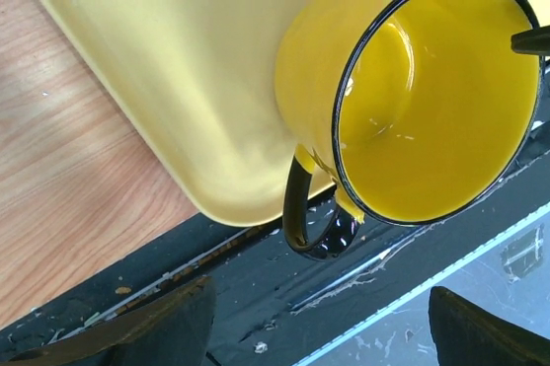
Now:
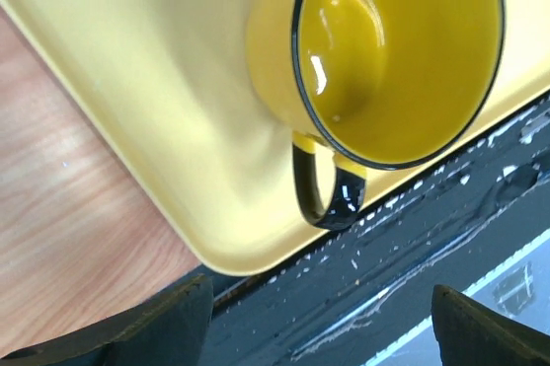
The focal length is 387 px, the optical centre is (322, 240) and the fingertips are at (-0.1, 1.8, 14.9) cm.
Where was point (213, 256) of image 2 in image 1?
[212, 205]
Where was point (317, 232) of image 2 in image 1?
[325, 183]
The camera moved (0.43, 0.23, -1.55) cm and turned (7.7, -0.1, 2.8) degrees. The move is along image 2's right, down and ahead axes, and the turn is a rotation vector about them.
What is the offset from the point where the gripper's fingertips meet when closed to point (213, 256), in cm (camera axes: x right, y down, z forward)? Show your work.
Same point in image 1: (212, 205)
Lens distortion: small
Corrected for the turn = (212, 205) rotated by (-7.7, 0.1, -2.8) degrees = (213, 262)
Shift in y = 262 - 256 = 6 px, too small to triangulate
Depth by eye ≈ 22.0 cm
Right of the camera = (x - centre x) · depth / focal length = (213 - 322) · 22.0 / 387 = -6.2 cm
Down from the camera = (y - centre y) · depth / focal length = (256 - 240) · 22.0 / 387 = 0.9 cm
From the fingertips = (right, down, depth) - fingertips = (-6.2, 0.9, 22.0) - (-0.1, 1.8, 14.9) = (-6.1, -0.9, 7.1) cm
Between the fingers? no
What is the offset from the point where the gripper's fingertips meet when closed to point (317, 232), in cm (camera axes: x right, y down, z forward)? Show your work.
Same point in image 1: (325, 183)
Lens distortion: small
Corrected for the turn = (325, 183) rotated by (-7.7, 0.1, -2.8) degrees = (324, 235)
Shift in x = 324 - 317 = 7 px, too small to triangulate
Depth by eye ≈ 23.8 cm
Right of the camera = (x - centre x) · depth / focal length = (317 - 322) · 23.8 / 387 = -0.3 cm
Down from the camera = (y - centre y) · depth / focal length = (232 - 240) · 23.8 / 387 = -0.5 cm
From the fingertips = (right, down, depth) - fingertips = (-0.3, -0.5, 23.8) - (-0.1, 1.8, 14.9) = (-0.2, -2.3, 8.9) cm
Between the fingers? no
